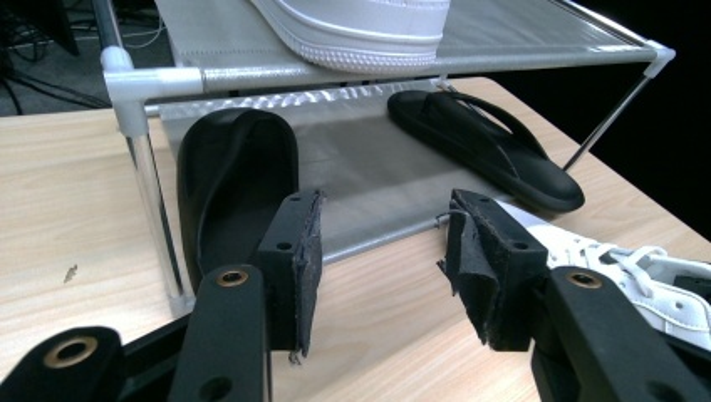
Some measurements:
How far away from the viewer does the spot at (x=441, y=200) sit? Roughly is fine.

17 inches

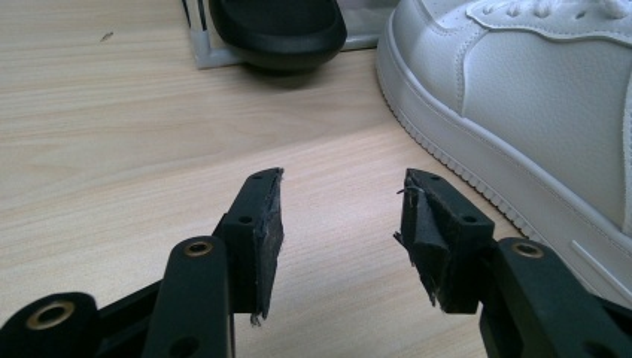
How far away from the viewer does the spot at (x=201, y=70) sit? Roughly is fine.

9 inches

